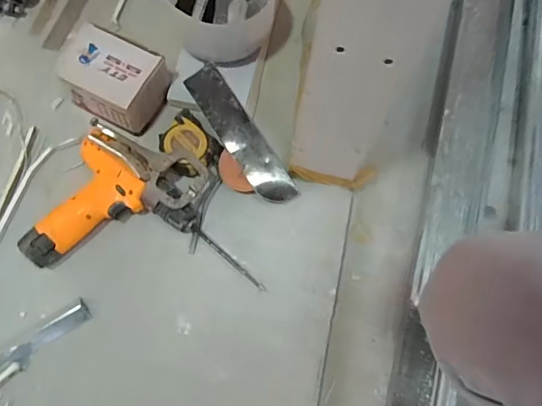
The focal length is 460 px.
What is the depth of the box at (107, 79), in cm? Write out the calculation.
Opposite edges: (59, 53), (164, 103)
Real span ≈ 16.4 cm
Span in the image = sqrt((164 - 59)^2 + (103 - 53)^2) = 116 px
Depth = focal length * real span / span in the image = 460 * 16.4 / 116 = 65.0 cm
